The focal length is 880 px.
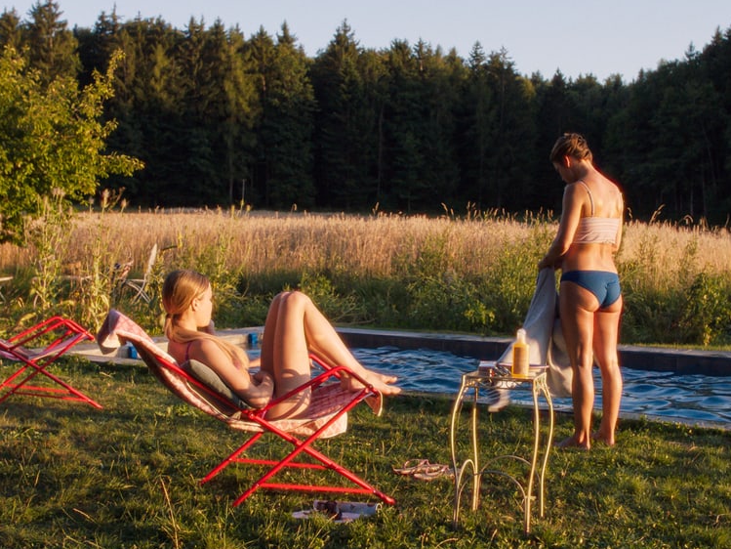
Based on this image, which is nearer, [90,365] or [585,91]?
[90,365]

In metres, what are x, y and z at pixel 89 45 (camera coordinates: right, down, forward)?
(-16.15, -13.38, 51.34)

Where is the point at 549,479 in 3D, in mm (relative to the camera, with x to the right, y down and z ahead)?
(836, 927, 3980)

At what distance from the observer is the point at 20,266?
533 inches

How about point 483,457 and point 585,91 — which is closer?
point 483,457

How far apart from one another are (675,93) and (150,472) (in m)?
46.0

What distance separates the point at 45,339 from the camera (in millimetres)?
8007

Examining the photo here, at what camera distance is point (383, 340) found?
8475mm

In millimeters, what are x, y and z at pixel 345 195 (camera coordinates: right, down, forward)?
(-1103, -4447, 49624)

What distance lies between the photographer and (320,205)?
50.4 metres

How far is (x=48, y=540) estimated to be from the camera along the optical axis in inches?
125

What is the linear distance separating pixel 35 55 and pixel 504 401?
45244 millimetres

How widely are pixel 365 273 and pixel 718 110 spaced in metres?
38.1

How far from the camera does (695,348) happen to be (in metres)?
7.76

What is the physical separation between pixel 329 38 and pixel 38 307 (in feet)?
152

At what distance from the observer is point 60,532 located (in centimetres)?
328

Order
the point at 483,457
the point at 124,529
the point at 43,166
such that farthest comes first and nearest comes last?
the point at 43,166 > the point at 483,457 > the point at 124,529

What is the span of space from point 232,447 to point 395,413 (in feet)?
4.30

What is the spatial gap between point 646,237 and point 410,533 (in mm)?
8413

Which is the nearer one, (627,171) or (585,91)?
(627,171)

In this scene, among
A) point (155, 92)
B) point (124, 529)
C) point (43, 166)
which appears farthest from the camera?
point (155, 92)

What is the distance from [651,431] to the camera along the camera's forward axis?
5.01 meters

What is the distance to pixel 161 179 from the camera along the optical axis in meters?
46.2
